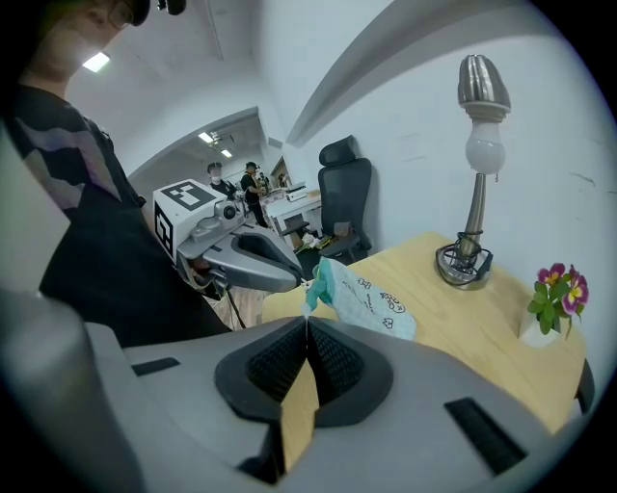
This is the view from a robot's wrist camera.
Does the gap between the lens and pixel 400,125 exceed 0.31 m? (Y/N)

Y

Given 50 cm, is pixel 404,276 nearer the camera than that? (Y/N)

Y

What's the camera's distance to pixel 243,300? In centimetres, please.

It's 153.1 cm away.

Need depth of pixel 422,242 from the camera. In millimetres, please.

About 406 mm.

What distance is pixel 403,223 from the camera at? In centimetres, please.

Close to 73.2 cm.

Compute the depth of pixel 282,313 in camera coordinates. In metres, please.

Somewhere near 0.327 m.

